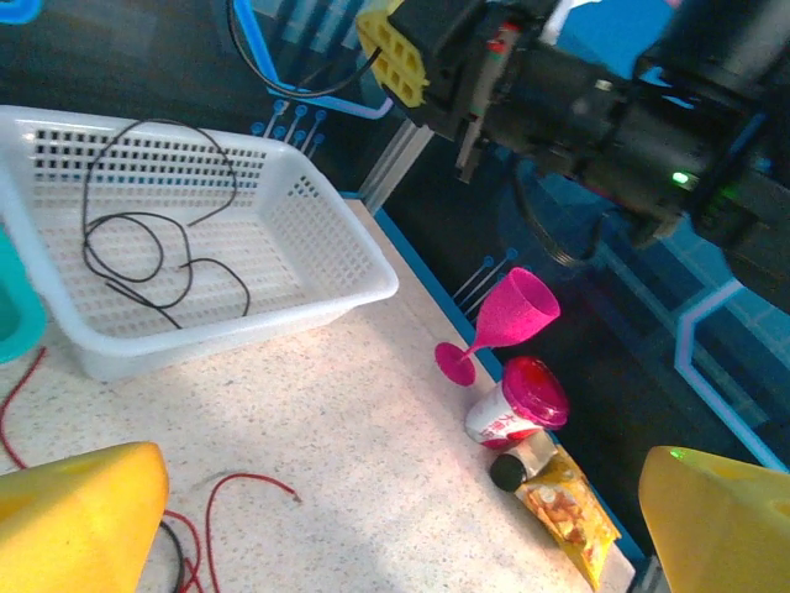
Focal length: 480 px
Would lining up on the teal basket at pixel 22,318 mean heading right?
No.
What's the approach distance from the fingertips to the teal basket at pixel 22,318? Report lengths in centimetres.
18.3 centimetres.
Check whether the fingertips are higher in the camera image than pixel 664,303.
No.
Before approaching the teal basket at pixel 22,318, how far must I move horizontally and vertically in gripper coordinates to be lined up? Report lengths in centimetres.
Left: 23.4 centimetres, then down: 7.3 centimetres.
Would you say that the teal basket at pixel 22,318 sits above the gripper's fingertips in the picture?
Yes.
